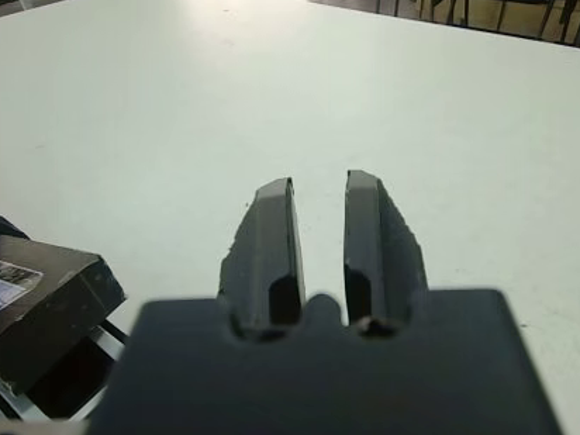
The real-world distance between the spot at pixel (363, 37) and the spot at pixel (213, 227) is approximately 401 millimetres.
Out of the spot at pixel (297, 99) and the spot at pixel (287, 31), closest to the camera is the spot at pixel (297, 99).
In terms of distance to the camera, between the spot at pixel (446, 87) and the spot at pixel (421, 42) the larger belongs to the spot at pixel (421, 42).
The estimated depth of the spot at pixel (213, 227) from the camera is 277 millimetres.
